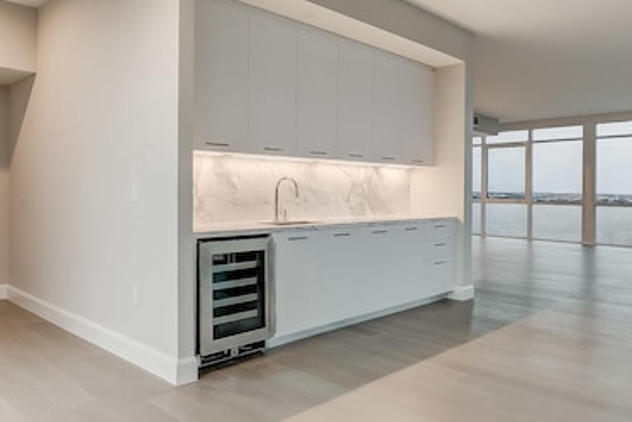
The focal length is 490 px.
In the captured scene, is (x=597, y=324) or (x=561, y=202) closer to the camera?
(x=597, y=324)

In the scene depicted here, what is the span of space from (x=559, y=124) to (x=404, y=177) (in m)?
7.19

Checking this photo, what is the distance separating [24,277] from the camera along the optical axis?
5.01m

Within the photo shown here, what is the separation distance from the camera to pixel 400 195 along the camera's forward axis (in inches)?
222

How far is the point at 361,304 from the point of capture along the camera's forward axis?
4325 mm

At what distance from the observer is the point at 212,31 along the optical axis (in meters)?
3.47

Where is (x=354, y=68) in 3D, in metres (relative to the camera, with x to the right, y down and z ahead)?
(0.37, -1.35, 4.55)

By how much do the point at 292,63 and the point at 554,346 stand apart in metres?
3.02

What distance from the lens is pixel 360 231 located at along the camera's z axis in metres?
4.26

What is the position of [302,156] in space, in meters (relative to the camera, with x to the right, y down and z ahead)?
(-0.11, -0.47, 4.14)

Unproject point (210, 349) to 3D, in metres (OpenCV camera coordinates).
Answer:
(-0.66, 0.87, 3.26)

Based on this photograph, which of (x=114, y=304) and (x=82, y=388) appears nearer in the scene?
(x=82, y=388)

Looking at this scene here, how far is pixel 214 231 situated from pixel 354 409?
138 cm

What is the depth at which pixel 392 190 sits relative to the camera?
552 cm

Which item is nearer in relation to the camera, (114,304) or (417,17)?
(114,304)

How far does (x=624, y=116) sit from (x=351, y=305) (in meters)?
9.13

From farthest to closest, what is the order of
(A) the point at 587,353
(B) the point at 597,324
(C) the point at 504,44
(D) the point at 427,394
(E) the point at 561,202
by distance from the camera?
1. (E) the point at 561,202
2. (C) the point at 504,44
3. (B) the point at 597,324
4. (A) the point at 587,353
5. (D) the point at 427,394

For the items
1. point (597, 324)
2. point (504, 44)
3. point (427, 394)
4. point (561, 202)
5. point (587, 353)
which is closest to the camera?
point (427, 394)

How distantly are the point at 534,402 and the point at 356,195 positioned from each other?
8.87 ft

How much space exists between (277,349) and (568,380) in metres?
1.96

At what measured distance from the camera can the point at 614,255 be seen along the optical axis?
9043 mm

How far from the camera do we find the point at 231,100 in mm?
3601

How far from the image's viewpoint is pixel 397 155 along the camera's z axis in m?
4.99
